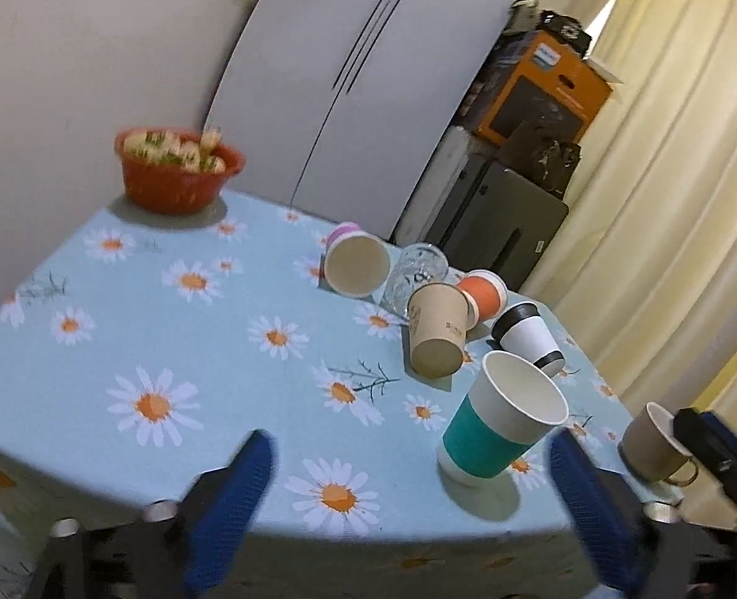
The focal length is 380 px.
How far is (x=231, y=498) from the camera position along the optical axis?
0.267 ft

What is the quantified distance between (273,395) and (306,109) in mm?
1512

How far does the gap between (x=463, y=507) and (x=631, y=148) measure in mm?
1415

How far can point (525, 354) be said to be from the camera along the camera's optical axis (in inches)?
17.34

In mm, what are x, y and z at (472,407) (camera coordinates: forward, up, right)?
(246, -73, 70)

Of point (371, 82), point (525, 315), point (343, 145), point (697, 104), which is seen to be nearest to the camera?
point (525, 315)

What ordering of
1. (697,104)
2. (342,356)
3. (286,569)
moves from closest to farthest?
(286,569), (342,356), (697,104)

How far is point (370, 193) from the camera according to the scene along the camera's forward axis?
172.8 centimetres

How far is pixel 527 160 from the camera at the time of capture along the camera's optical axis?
1.255m

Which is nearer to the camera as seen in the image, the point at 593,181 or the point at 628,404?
the point at 628,404

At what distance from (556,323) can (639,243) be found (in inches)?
25.57

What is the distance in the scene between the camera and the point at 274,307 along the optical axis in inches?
14.35

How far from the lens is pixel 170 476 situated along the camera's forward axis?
0.181 meters

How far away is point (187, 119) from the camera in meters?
1.276

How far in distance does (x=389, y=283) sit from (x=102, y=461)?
0.355 metres

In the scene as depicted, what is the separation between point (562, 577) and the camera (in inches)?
14.77

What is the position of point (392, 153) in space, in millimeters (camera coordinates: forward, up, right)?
(1636, 658, 96)

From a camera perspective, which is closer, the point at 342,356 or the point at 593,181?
the point at 342,356

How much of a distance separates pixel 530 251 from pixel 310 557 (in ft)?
4.593

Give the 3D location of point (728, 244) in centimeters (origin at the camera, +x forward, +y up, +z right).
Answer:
(68.7, 18.0, 95.9)

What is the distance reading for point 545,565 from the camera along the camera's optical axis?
31.6 centimetres

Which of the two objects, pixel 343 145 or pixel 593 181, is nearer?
pixel 593 181

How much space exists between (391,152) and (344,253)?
136.4 centimetres
